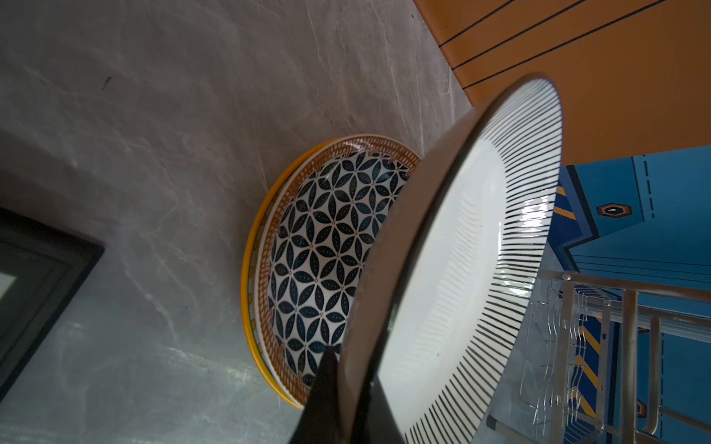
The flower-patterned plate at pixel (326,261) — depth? That's 21cm.
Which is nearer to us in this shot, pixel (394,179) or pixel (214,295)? Pixel (214,295), by the look of it.
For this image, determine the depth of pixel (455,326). Depth: 19cm.
